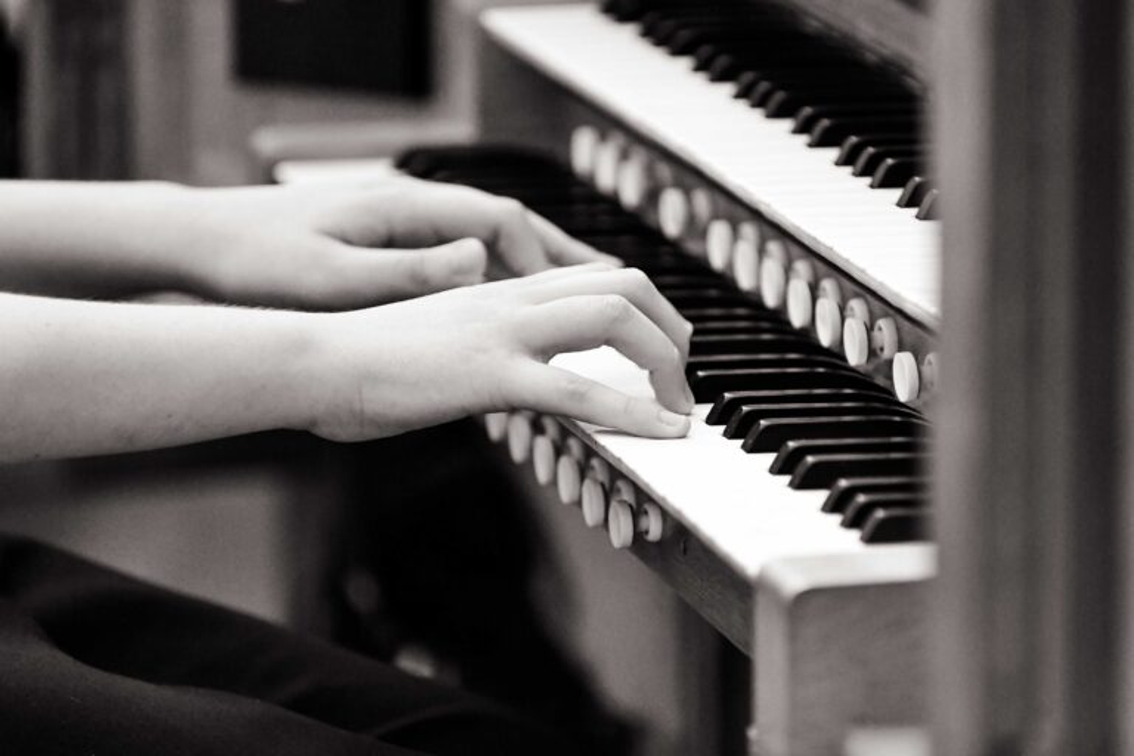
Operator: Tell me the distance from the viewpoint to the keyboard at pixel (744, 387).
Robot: The picture puts the keyboard at pixel (744, 387) at a depth of 1.33 m.
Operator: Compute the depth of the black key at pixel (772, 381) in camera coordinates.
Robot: The range from the camera to the black key at pixel (772, 381) is 1.33 m.
